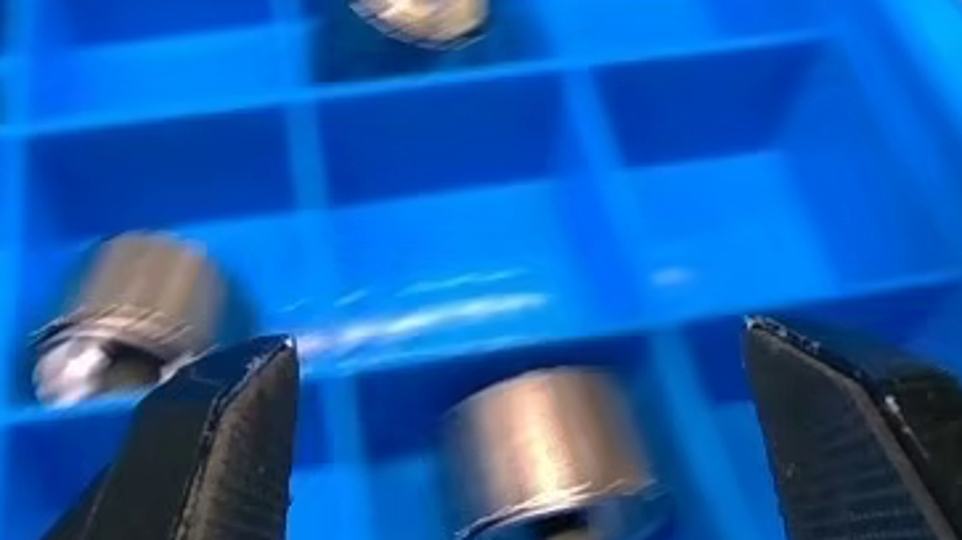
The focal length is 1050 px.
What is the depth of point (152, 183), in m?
0.197
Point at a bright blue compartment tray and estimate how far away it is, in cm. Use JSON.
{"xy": [722, 117], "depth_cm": 20.6}
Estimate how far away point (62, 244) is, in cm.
19.8
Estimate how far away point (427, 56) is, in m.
0.208
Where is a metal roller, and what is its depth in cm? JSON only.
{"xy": [552, 480], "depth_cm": 15.0}
